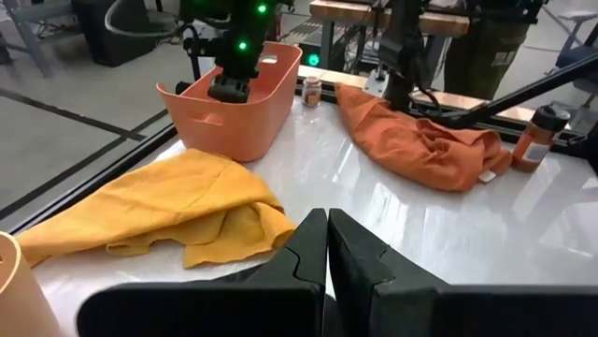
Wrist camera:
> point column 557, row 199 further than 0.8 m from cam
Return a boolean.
False
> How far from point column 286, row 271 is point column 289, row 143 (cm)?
50.7
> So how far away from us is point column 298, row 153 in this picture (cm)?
53.9
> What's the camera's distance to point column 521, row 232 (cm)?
41.7
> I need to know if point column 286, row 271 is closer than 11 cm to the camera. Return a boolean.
True
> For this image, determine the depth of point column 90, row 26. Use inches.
108.7
